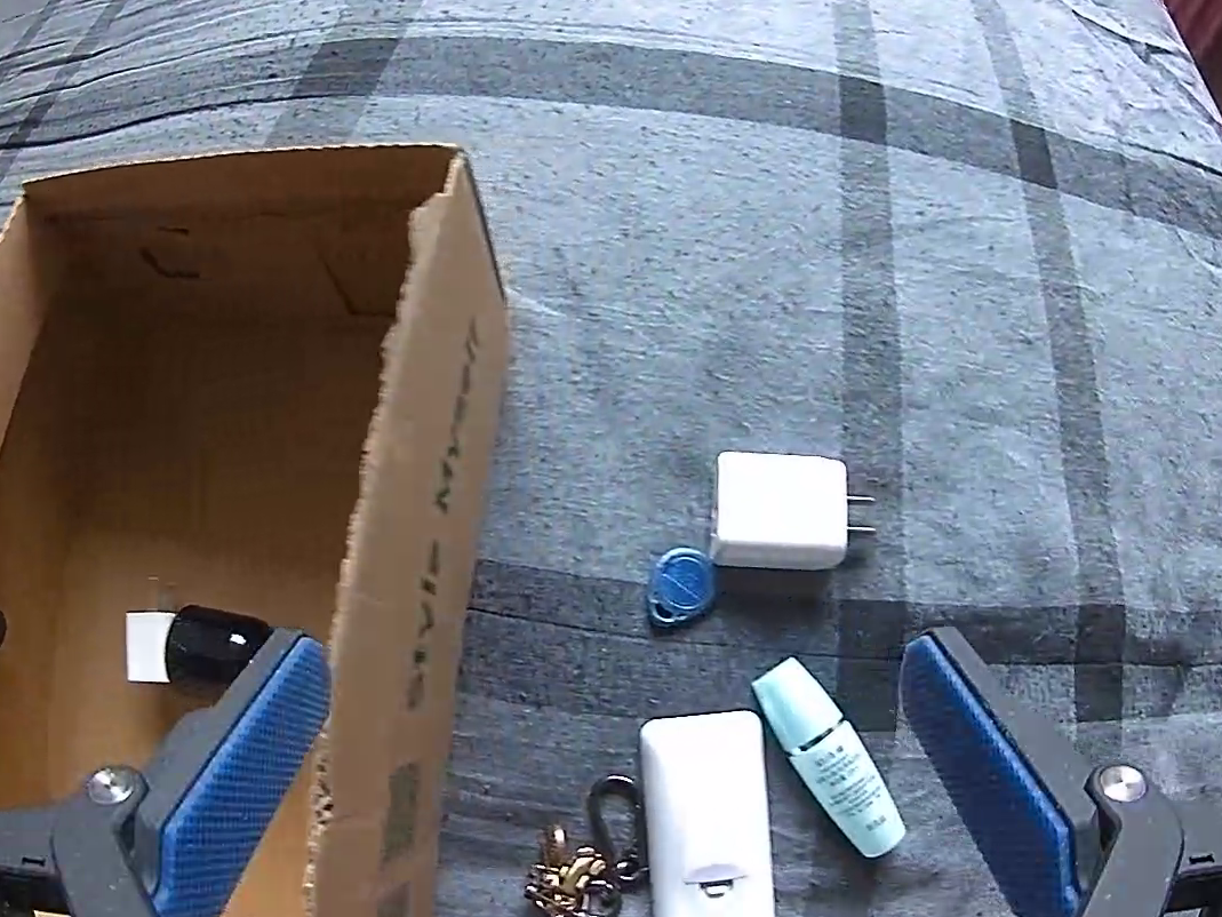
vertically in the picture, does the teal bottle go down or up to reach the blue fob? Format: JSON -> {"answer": "up"}
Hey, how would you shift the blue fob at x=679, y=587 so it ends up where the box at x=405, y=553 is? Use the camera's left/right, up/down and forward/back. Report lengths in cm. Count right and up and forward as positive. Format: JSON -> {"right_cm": -8.2, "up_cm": 2.7, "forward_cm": -8.4}
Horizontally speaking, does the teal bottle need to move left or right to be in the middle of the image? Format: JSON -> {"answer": "left"}
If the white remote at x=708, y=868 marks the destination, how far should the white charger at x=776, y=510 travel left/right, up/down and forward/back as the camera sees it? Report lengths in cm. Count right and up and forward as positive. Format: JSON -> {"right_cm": -2.7, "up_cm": -13.0, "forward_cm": -4.1}
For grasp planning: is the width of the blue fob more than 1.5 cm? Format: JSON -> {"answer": true}
